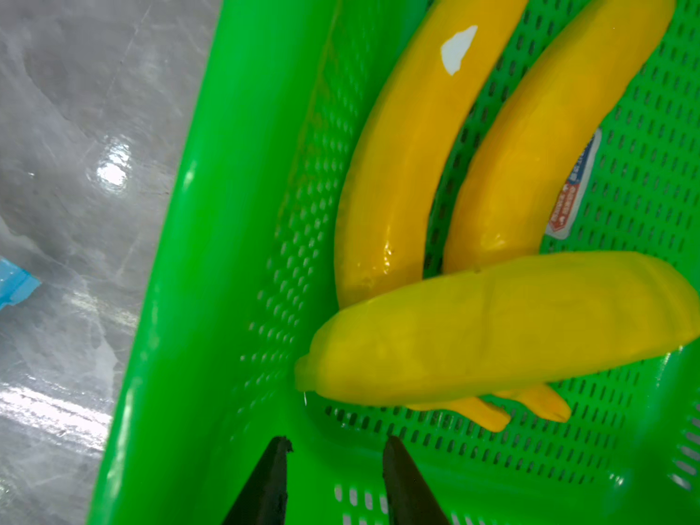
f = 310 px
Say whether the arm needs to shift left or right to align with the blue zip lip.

Left

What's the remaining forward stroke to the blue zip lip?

2.4in

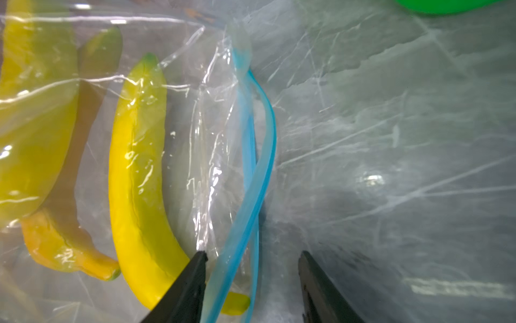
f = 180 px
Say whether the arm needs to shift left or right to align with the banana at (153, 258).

Left

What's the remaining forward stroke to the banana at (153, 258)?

0.5in

